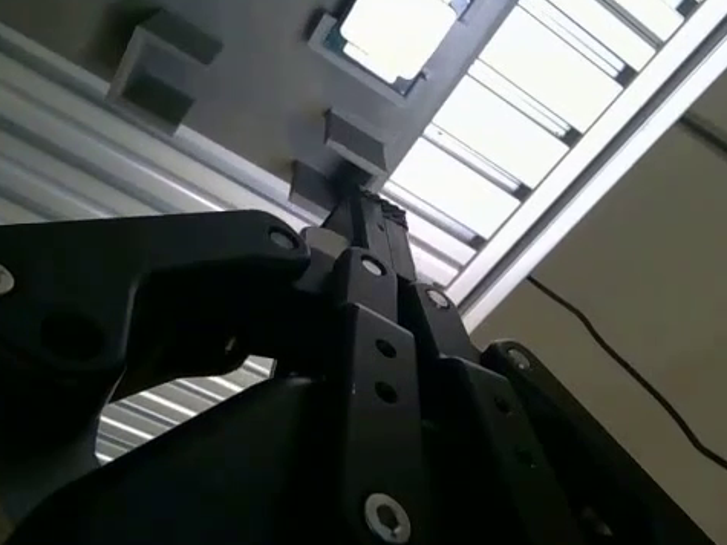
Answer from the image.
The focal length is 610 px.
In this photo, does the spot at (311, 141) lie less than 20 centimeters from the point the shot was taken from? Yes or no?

no

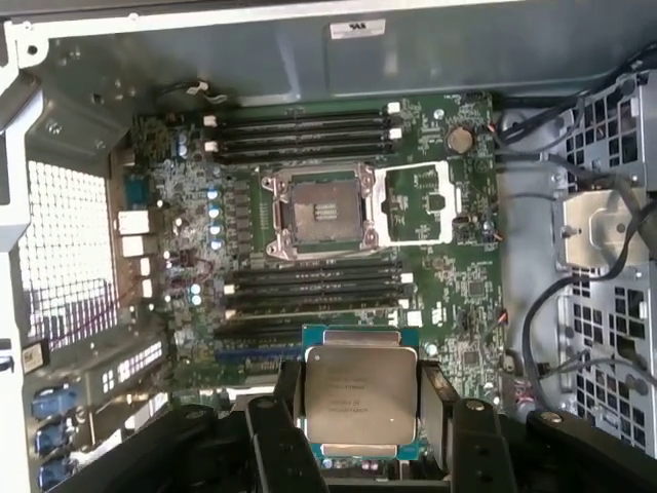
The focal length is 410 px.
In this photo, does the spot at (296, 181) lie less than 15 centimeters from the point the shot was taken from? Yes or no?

no

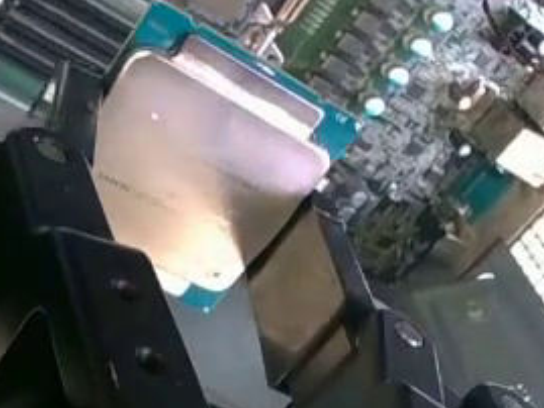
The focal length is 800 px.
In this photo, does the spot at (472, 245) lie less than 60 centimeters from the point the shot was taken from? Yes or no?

yes

